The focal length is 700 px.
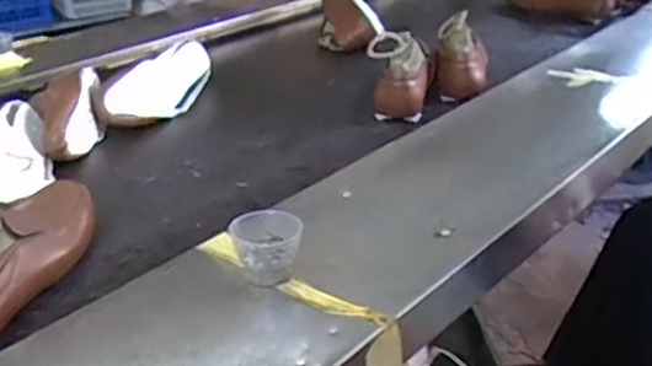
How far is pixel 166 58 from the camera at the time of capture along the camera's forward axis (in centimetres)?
115.7

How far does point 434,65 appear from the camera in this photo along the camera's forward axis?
1154 millimetres

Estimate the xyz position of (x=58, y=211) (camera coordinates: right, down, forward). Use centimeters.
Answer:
(-28.3, 3.1, 73.6)

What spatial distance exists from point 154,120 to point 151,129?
16 mm

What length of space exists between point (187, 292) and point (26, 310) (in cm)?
16.8

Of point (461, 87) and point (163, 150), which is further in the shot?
point (461, 87)

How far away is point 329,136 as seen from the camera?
3.433ft

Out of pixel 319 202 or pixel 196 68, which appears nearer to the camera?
pixel 319 202

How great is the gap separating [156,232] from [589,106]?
26.21 inches

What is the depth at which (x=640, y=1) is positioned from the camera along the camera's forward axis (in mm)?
1879

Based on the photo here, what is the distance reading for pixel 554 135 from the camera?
1020mm

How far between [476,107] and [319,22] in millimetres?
690

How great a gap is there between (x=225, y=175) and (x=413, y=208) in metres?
0.300

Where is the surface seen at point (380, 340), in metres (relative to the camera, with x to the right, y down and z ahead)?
(0.044, 0.128, 0.563)

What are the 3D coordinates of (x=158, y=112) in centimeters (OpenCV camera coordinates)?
(-27.0, -11.4, 112.0)

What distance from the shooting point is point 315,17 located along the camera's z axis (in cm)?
167.7

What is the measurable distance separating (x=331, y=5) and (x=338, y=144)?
573 millimetres

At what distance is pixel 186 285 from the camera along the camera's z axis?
2.089ft

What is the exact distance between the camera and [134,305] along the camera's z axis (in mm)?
605

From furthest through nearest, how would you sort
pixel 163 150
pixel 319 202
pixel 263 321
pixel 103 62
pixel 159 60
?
1. pixel 103 62
2. pixel 159 60
3. pixel 163 150
4. pixel 319 202
5. pixel 263 321

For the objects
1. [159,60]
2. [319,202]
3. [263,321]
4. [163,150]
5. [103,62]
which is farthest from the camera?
[103,62]

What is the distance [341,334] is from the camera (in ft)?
1.840

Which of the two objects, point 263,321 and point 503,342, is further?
point 503,342
